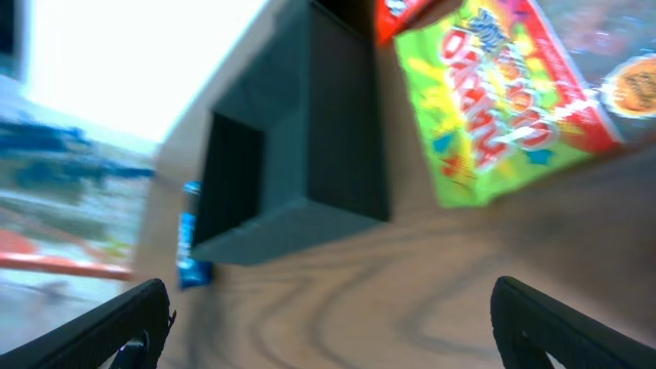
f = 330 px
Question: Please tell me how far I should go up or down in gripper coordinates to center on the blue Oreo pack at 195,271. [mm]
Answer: 222 millimeters down

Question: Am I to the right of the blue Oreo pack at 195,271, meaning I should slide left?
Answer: Yes

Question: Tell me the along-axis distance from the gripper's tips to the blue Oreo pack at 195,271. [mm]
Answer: Around 284 millimeters

